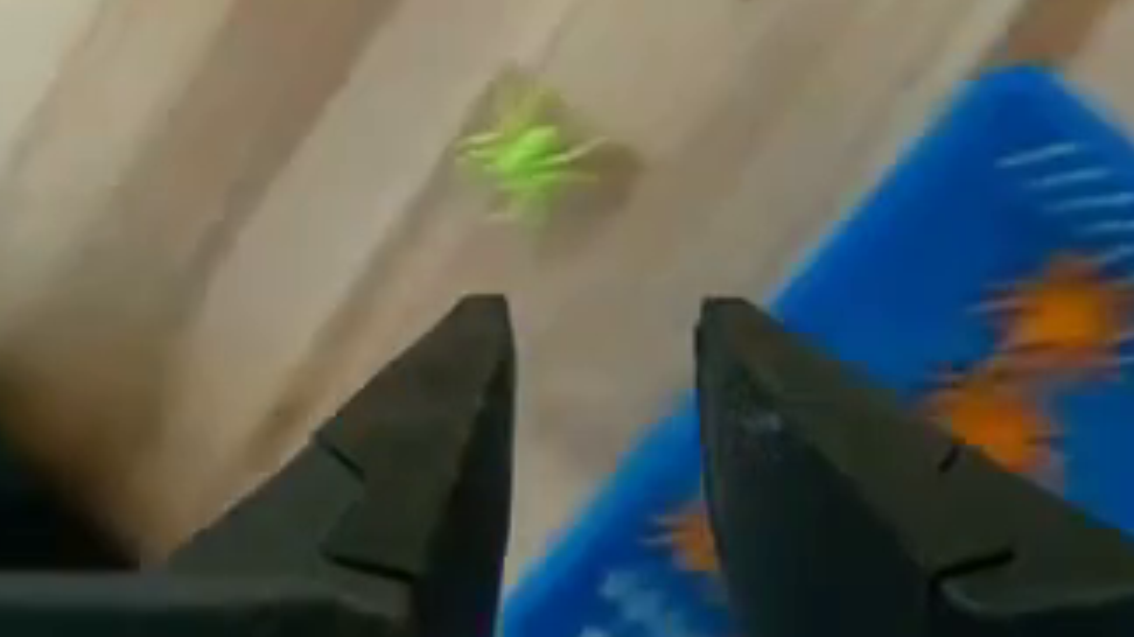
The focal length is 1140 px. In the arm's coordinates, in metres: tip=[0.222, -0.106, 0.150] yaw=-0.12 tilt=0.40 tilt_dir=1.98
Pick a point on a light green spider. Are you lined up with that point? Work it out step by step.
Light green spider: pixel (523, 155)
Spot straight below the gripper: (700, 236)
Error right in the image ≈ -0.043 m
Error up in the image ≈ 0.019 m
Image right, in the arm's axes = (cos(yaw), sin(yaw)) = (cos(-0.12), sin(-0.12)) = (0.993, -0.120)
Image up, in the arm's axes = (-sin(yaw), cos(yaw)) = (0.120, 0.993)
Move = error right × image right + error up × image up = -0.043 × (0.993, -0.120) + 0.019 × (0.120, 0.993) = (-0.040, 0.024) m
Target = tip + move = (0.222, -0.106) + (-0.040, 0.024) = (0.182, -0.082) m
Distance to move = √((-0.040)² + 0.024²) = 0.047 m
Lined up (within 0.02 m)? 0.047 ≥ 0.02, so no
